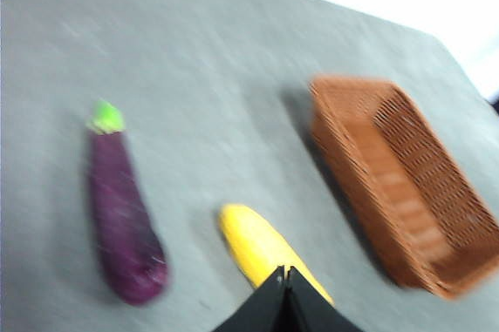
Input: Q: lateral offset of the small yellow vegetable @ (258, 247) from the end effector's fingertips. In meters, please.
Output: 0.023m to the left
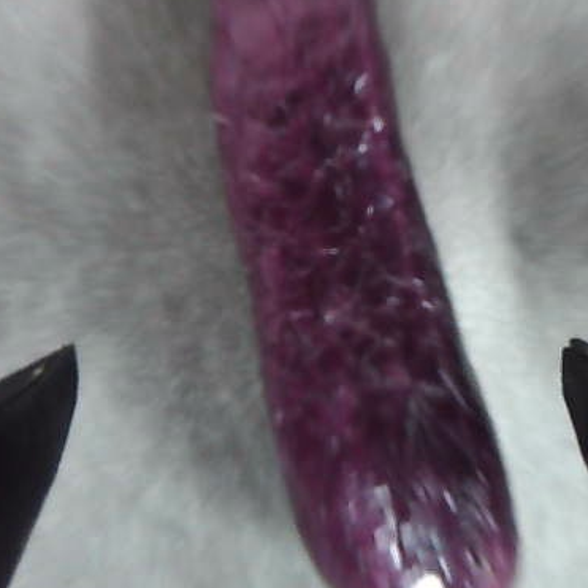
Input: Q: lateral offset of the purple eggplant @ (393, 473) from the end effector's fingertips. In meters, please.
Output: 0.013m to the right
